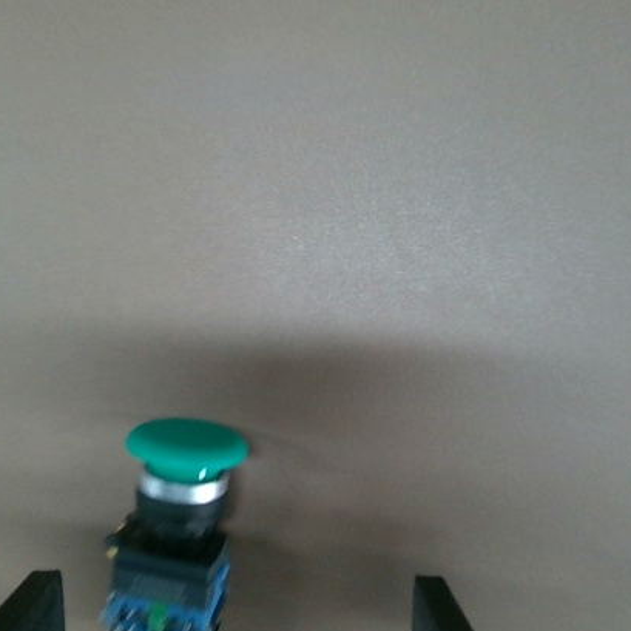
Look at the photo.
Taking its longest dimension, the green-capped button at (x=184, y=451) measures about 1.5 inches.
